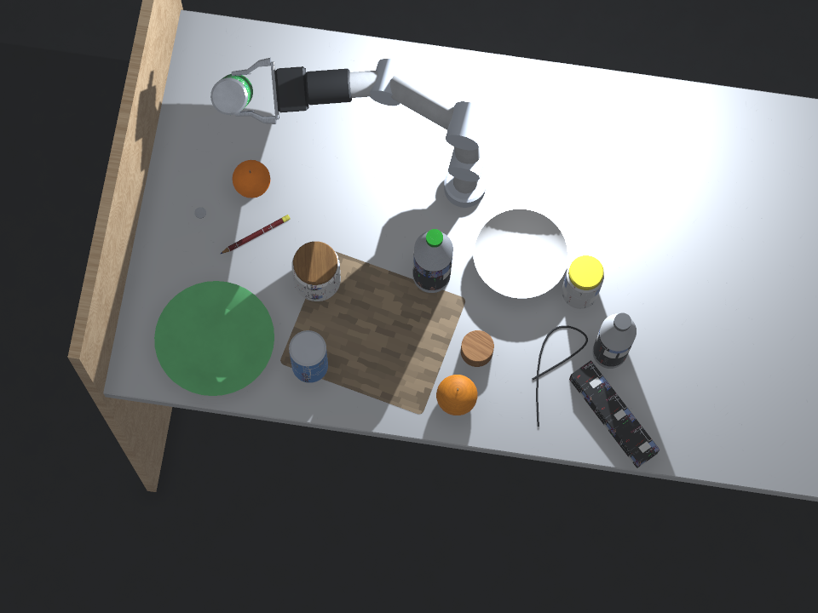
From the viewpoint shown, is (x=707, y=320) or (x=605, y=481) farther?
(x=605, y=481)

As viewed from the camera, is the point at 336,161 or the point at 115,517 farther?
the point at 115,517

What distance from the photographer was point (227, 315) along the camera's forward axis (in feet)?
11.326

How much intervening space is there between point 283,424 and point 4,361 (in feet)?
2.156

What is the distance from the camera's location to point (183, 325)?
3.445 metres

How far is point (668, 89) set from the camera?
360.2 cm

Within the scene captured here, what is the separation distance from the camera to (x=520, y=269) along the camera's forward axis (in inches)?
137.24

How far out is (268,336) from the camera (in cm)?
343.0

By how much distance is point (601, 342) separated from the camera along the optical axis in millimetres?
3330

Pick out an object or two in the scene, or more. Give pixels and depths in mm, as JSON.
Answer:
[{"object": "plate", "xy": [214, 338], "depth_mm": 3439}, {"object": "box", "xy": [613, 414], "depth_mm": 3372}]

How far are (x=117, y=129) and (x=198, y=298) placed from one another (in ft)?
1.195

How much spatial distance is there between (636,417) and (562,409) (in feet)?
0.444

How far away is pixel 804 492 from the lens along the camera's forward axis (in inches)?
132.78

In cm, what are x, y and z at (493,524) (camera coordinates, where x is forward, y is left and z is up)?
(420.6, -19.0, -48.8)

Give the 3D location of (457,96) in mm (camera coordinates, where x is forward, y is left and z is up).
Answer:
(3592, -92, 402)

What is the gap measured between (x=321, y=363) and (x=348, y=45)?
672 millimetres

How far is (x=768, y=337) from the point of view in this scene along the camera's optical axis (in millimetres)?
3458
